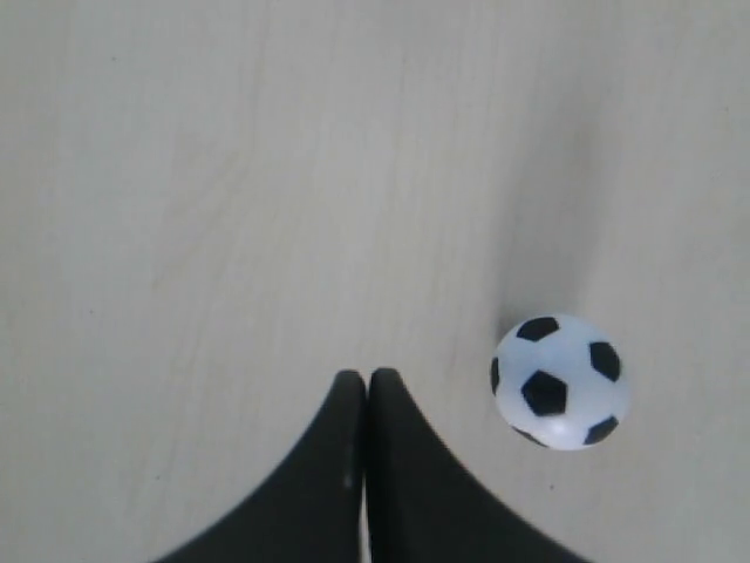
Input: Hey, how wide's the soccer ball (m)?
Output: 0.032 metres
